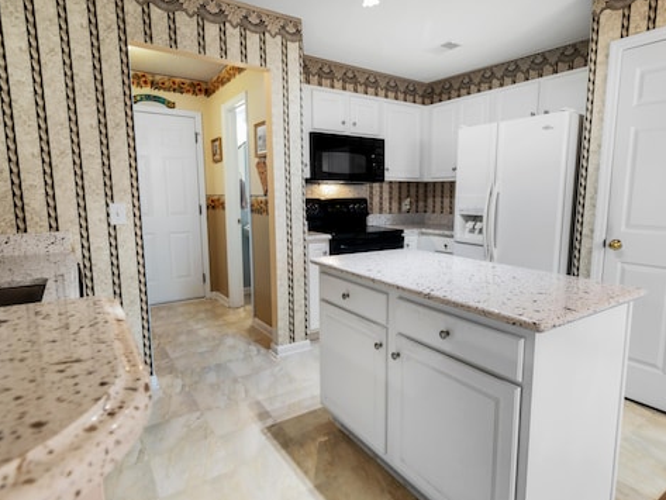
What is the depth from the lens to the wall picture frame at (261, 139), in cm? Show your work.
Opposite edges: (260, 122), (261, 156)
Physical size parallel to the image plane ≈ 28.3 cm
Size in pixels = sqrt((261 - 260)^2 + (156 - 122)^2) = 34 px
Focal length ≈ 410 px
Distance from the camera = focal length * physical size / size in pixels = 410 * 28.3 / 34 = 341.3 cm
